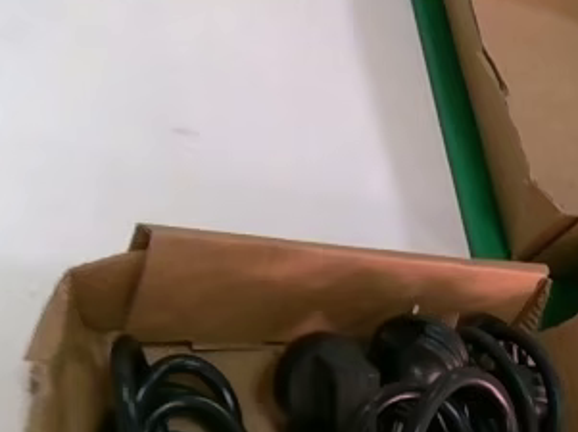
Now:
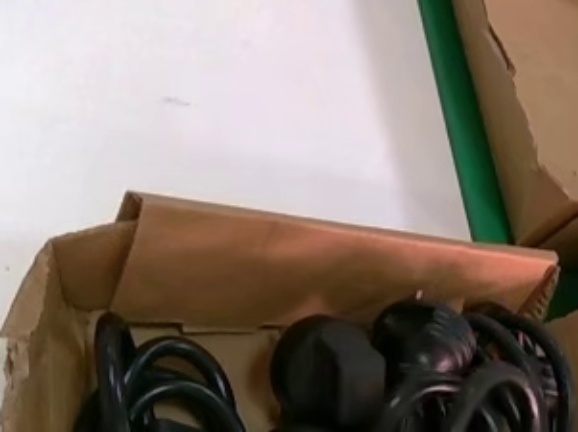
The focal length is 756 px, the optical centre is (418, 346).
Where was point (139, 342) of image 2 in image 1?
[152, 361]
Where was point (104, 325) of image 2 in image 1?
[119, 347]
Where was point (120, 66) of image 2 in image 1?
[131, 100]
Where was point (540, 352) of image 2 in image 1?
[531, 361]
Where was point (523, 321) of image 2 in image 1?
[515, 332]
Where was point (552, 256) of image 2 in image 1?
[542, 269]
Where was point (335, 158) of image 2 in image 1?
[336, 179]
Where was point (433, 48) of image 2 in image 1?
[431, 69]
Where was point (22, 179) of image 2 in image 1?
[42, 211]
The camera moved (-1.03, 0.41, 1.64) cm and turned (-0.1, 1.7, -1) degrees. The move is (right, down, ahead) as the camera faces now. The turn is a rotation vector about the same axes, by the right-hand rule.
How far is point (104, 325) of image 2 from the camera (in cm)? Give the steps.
Same point in image 1: (119, 347)
Lens distortion: small
Without the rotation = (119, 347) rotated by (0.1, -1.7, 1) degrees = (93, 340)
Parallax in y = 340 - 325 = 15 px
Pixels from centre = 340 - 346 = -6 px
Depth = (focal length × move down - pixels from centre × move ahead) / parallax = (756 × 0.41 - (-6) × 1.64) / 15 = (309.96 - (-9.84)) / 15 = 319.8 / 15 = 21.3 cm
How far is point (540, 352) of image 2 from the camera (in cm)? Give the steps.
Same point in image 1: (531, 361)
Lens distortion: small
Without the rotation = (531, 361) rotated by (0.1, -1.7, 1) degrees = (508, 361)
Parallax in x = 508 - 540 = -32 px
Pixels from centre = 508 - 418 = 90 px
Depth = (focal length × move right - pixels from centre × move ahead) / parallax = (756 × (-1.03) - 90 × 1.64) / (-32) = (-778.68 - 147.6) / (-32) = -926.28 / (-32) = 28.9 cm
